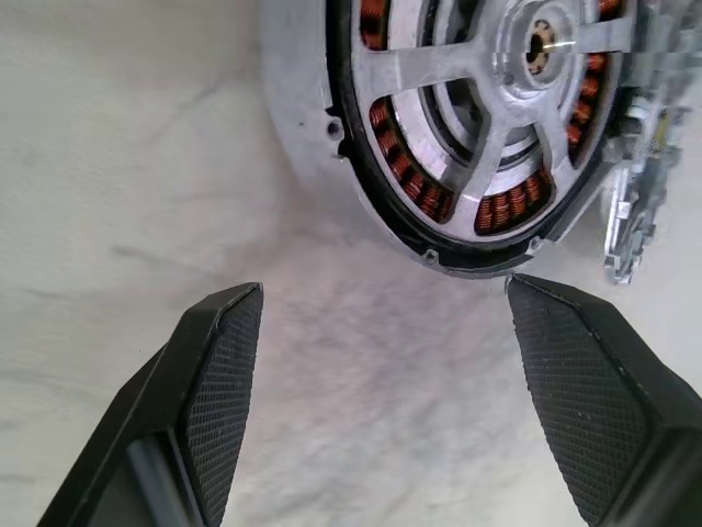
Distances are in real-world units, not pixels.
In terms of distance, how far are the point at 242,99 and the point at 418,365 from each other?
0.355ft

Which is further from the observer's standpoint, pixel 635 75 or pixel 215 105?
pixel 635 75

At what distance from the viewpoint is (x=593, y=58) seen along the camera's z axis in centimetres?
12.4

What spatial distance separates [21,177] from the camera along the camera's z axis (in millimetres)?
80

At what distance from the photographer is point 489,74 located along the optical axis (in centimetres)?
9.9

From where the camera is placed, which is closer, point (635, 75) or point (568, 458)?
point (568, 458)

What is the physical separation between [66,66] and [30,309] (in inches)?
1.91

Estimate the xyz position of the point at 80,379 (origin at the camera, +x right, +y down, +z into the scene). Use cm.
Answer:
(-6.1, 2.7, 9.8)

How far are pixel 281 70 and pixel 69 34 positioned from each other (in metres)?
0.037

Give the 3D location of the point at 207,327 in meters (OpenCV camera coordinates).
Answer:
(-0.024, 0.011, 0.075)

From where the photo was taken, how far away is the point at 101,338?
0.319 feet

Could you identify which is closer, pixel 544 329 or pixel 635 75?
pixel 544 329

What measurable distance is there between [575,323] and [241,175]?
0.243 ft

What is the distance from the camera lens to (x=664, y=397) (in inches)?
2.37

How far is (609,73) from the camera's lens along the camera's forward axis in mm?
124

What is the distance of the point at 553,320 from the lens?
0.275 ft

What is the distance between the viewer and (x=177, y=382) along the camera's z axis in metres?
0.063

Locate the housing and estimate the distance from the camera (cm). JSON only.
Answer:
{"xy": [472, 122], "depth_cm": 11.0}
